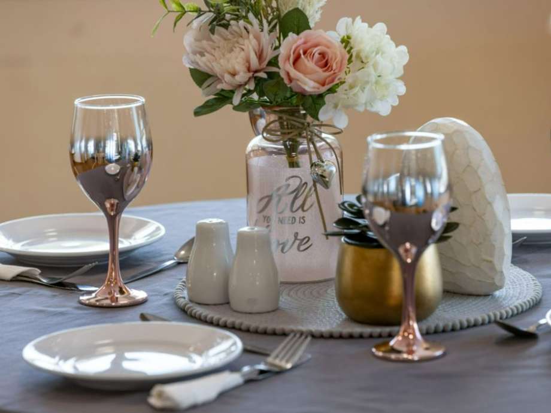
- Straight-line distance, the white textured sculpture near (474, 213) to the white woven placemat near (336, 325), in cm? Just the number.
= 19.8
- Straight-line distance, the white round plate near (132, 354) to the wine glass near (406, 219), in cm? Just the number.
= 27.0
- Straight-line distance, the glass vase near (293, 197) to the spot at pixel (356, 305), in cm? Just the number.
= 21.3
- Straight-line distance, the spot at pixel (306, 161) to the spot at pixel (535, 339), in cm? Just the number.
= 34.3
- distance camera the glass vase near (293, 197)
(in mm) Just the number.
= 1501
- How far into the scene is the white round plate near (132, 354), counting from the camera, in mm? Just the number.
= 1248
